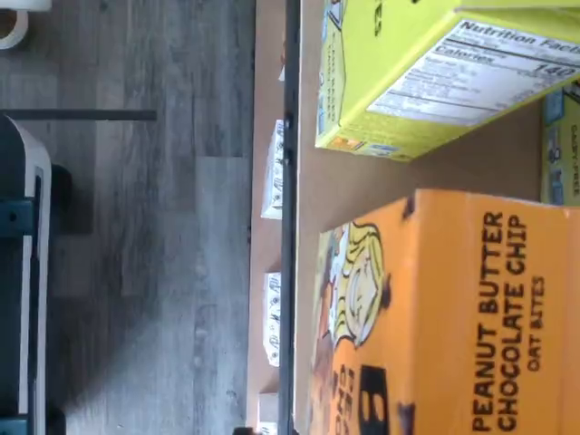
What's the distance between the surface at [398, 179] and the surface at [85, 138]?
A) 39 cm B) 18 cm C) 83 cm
C)
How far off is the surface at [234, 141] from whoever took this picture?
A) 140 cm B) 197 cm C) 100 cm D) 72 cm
C)
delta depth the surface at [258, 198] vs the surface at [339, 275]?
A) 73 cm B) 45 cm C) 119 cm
A)
